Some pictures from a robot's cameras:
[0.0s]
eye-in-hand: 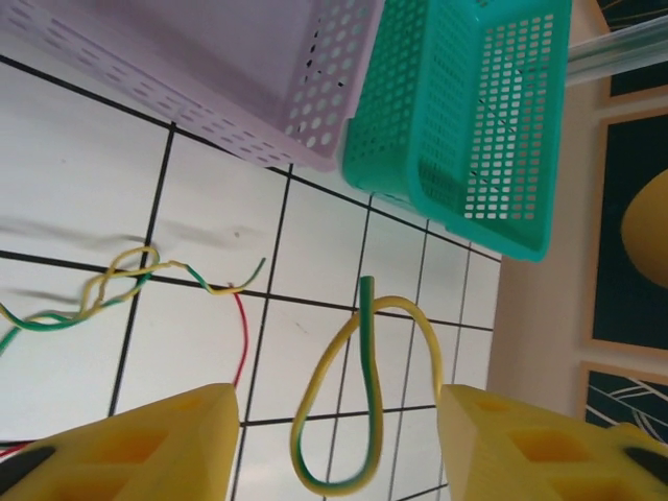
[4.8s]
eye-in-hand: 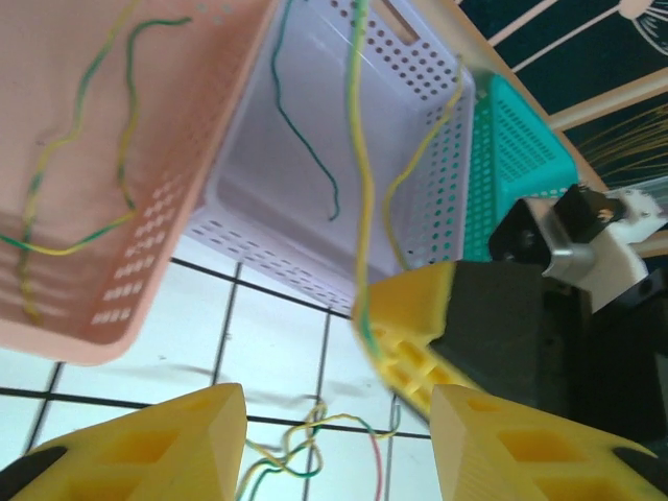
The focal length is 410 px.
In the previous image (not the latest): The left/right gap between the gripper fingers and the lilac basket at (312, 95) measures 0.02 meters left.
